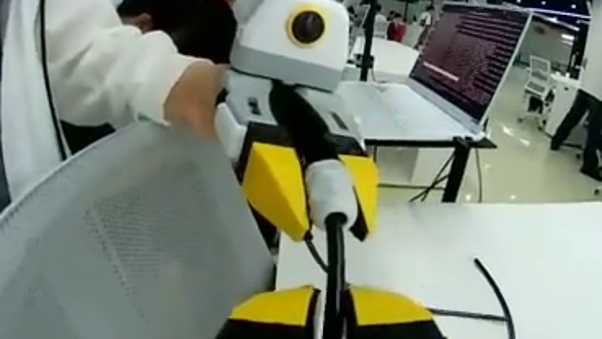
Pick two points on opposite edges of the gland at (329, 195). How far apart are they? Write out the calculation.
True size: about 2.0 cm
Opposite edges: (309, 198), (354, 193)
Size in the image = sqrt((354 - 309)^2 + (198 - 193)^2) = 45 px
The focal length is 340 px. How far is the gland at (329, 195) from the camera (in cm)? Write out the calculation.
Depth = focal length * true size / size in the image = 340 * 2.0 / 45 = 15.1 cm
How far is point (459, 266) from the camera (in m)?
0.46
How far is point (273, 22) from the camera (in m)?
0.20
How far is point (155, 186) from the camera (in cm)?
26.3
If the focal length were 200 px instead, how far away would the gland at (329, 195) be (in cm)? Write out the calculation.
Depth = focal length * true size / size in the image = 200 * 2.0 / 45 = 8.9 cm
